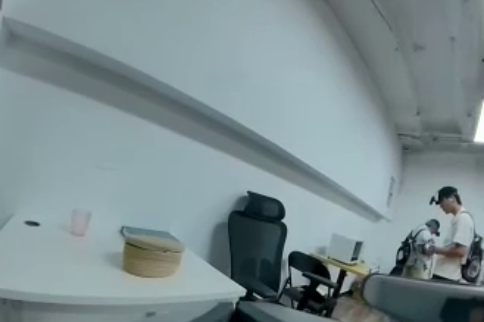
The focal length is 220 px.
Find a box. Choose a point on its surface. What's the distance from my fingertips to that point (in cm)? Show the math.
Where the fingertips would meet: at (245, 290), depth: about 11.0 cm
Box: at (150, 250), depth: about 65.7 cm
Forward = object depth - fingertip depth = 65.7 - 11.0 = 54.7 cm
Right of the fingertips: about -25.8 cm
Down from the fingertips: about 14.2 cm
Total distance = sqrt(forward^2 + right^2 + down^2) = sqrt(54.7^2 + (-25.8)^2 + 14.2^2) = 62.1 cm
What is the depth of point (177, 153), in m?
1.20
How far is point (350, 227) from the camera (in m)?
2.93
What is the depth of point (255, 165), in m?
1.58
